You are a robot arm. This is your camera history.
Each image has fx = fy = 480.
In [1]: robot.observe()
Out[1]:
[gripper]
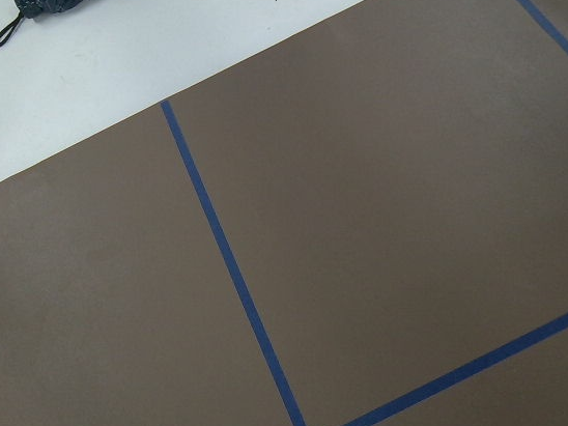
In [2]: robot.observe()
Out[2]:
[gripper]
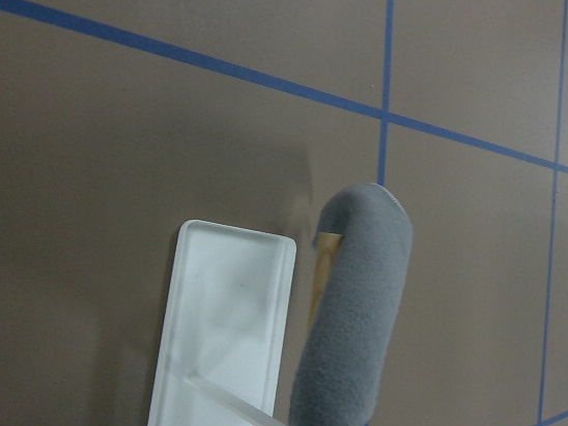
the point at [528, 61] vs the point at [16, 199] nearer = point at [16, 199]
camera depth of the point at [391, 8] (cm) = 49.6
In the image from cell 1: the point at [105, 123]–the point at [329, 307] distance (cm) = 44.6
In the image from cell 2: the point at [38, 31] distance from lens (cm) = 30.0
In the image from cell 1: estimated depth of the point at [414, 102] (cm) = 49.8
